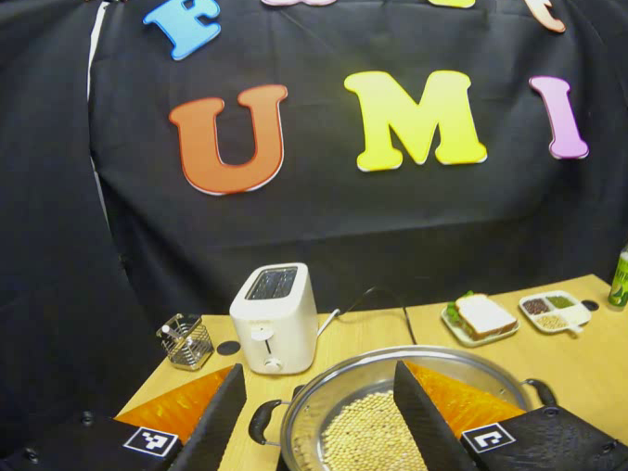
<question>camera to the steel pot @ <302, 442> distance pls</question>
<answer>23.7 cm</answer>
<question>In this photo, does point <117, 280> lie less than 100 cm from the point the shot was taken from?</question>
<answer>Yes</answer>
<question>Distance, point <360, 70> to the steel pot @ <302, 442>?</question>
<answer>81.2 cm</answer>
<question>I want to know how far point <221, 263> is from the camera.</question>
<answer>73.8 cm</answer>
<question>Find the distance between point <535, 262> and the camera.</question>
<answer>68.5 cm</answer>
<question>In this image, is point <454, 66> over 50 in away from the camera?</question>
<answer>No</answer>
